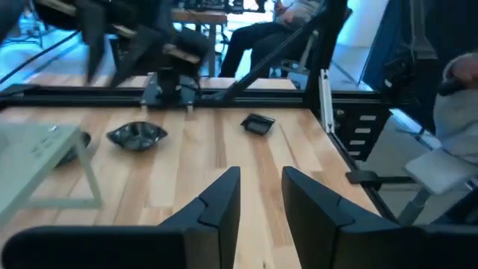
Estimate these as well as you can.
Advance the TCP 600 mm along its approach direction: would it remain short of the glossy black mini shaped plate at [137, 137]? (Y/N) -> N
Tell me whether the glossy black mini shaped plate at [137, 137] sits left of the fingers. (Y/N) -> Y
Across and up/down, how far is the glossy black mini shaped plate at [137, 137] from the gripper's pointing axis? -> left 209 mm; down 102 mm
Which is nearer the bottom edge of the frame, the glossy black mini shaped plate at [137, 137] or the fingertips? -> the fingertips
